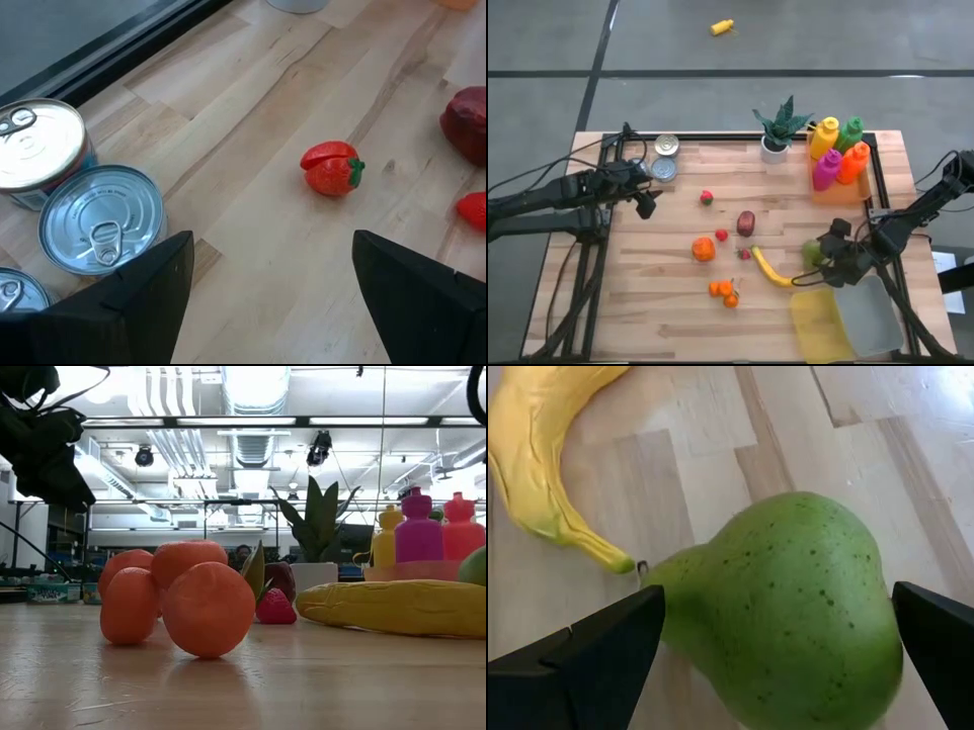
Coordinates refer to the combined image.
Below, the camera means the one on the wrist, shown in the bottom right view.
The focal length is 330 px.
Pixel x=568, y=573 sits 6in from the camera.
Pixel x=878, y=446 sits 7in from the camera.
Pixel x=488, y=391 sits 7in from the camera.
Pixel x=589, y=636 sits 3in from the camera.
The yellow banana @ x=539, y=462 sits 6in from the camera.
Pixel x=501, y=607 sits 6in from the camera.
